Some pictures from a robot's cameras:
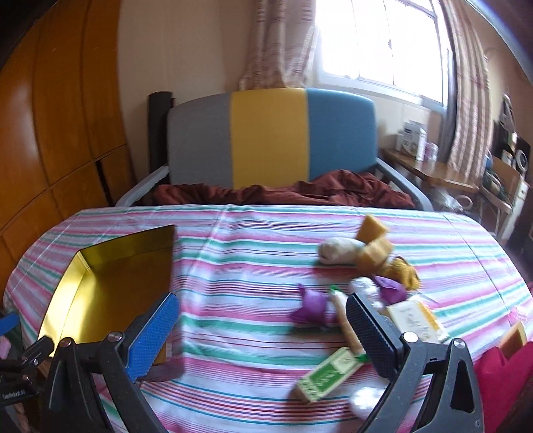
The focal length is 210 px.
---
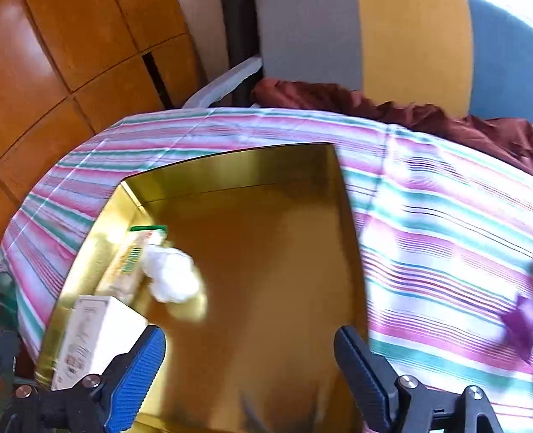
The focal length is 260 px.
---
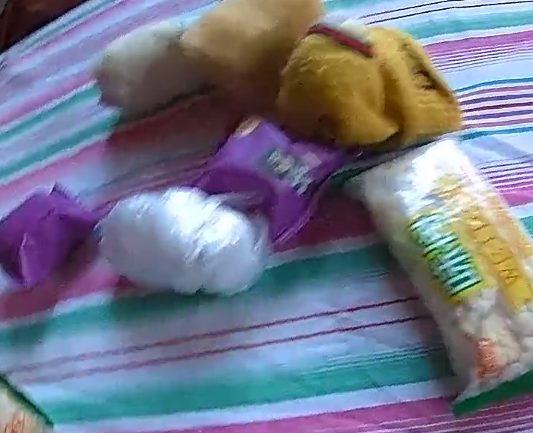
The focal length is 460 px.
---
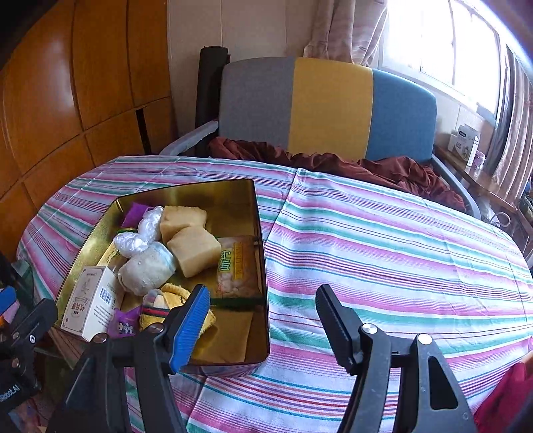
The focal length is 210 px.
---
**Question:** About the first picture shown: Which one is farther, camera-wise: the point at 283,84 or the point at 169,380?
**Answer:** point at 283,84

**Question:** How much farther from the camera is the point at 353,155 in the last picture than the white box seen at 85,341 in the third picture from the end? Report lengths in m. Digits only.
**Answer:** 0.707

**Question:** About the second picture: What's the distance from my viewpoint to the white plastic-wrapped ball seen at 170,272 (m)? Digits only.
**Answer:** 0.210

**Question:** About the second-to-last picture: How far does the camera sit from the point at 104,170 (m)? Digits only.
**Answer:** 0.261

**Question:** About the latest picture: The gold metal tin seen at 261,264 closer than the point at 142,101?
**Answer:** yes

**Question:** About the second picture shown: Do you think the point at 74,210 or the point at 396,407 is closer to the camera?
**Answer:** point at 396,407

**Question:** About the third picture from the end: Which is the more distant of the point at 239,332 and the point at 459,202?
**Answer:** point at 459,202

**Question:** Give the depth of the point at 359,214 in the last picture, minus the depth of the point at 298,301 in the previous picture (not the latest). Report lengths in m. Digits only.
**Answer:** 0.167

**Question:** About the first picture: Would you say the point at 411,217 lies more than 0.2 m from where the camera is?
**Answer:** yes

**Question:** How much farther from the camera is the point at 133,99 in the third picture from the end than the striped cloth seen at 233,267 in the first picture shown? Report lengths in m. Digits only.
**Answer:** 0.583

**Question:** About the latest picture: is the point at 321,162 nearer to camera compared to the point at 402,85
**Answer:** yes

